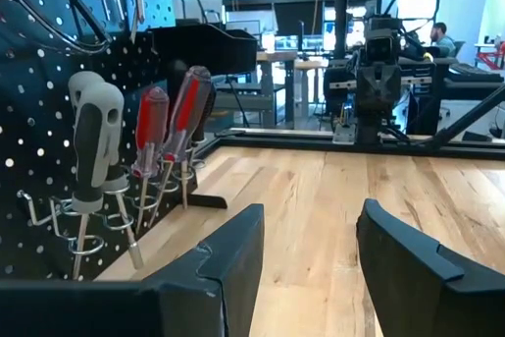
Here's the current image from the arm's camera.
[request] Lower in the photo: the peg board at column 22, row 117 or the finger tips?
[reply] the finger tips
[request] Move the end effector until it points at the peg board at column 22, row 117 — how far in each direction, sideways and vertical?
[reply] left by 8.1in, then up by 0.3in
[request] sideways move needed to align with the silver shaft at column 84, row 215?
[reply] left by 6.5in
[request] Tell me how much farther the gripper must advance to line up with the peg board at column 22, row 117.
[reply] 5.3in
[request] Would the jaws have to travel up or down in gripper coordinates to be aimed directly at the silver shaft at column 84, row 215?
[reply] down
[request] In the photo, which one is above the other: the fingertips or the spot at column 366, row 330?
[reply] the fingertips
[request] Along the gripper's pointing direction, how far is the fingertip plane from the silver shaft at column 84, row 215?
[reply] 4.7in
